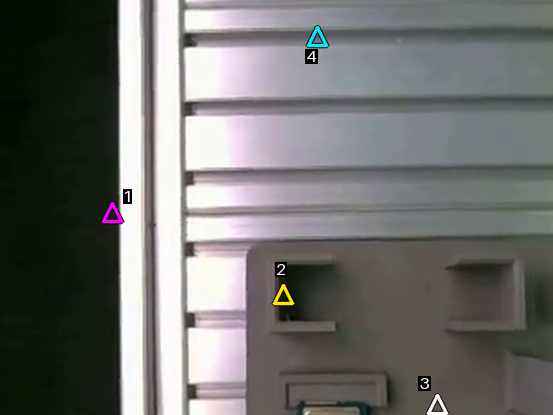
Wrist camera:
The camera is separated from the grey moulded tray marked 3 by 34.2 centimetres.
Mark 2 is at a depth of 33.3 centimetres.
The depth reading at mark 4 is 38.3 centimetres.
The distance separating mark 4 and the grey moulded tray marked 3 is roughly 21.8 centimetres.
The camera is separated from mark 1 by 123.7 centimetres.
